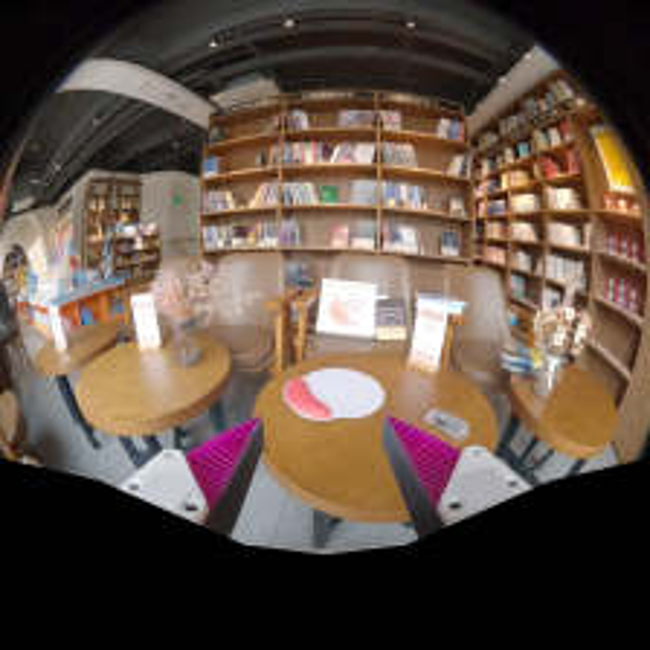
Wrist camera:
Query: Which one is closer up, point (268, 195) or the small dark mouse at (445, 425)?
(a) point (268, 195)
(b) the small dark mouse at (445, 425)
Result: (b)
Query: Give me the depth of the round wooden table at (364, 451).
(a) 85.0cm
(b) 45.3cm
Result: (b)
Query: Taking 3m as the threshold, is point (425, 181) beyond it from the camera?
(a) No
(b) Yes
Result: (a)
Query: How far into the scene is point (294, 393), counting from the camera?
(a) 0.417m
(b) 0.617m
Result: (b)
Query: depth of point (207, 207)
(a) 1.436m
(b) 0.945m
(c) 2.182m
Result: (c)
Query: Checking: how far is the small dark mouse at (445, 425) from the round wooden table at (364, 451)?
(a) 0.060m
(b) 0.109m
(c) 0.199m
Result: (c)
